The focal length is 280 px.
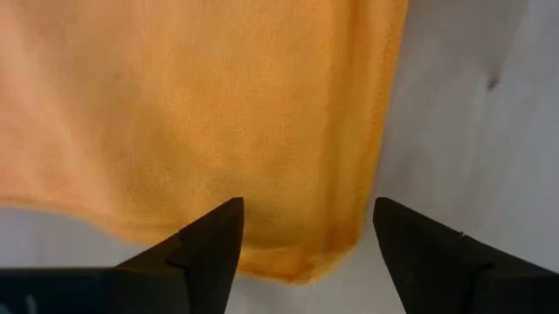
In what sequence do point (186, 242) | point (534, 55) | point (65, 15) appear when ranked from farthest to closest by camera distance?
point (65, 15) → point (534, 55) → point (186, 242)

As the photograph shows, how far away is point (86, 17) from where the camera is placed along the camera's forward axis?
0.127m

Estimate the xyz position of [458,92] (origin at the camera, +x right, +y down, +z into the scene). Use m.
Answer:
(0.068, -0.026, 0.108)

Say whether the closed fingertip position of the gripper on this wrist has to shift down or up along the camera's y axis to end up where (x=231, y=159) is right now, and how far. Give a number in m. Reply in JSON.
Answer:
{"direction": "up", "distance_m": 0.019}

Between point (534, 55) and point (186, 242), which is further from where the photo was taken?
point (534, 55)

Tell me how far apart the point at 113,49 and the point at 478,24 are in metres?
0.152

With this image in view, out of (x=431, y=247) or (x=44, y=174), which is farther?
(x=44, y=174)

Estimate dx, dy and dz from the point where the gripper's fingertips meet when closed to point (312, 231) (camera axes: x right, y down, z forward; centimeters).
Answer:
(0.3, 1.2, 1.2)

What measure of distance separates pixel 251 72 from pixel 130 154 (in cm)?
6.8

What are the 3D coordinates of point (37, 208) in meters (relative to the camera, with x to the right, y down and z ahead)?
(-0.127, 0.025, 0.146)

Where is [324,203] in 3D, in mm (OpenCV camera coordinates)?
(18, 19, 119)

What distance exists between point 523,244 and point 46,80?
0.220 metres

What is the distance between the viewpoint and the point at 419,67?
109 millimetres

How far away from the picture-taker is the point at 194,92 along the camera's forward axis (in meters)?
0.123

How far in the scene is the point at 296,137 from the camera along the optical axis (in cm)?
11.7

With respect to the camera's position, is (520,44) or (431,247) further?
(520,44)

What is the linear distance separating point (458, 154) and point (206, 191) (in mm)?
106

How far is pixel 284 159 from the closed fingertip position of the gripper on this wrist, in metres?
0.023

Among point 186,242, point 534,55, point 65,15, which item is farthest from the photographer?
point 65,15

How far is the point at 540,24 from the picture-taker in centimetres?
10.1

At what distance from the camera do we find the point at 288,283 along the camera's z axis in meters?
0.129

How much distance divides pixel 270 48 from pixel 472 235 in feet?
0.368

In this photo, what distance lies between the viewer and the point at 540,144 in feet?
0.347

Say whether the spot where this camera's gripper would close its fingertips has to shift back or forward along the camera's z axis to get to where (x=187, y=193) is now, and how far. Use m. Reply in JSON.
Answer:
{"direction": "forward", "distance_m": 0.020}

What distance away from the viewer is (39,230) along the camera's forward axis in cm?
14.9

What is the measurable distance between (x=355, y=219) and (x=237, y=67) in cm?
8.1

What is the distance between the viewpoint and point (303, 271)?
0.411 ft
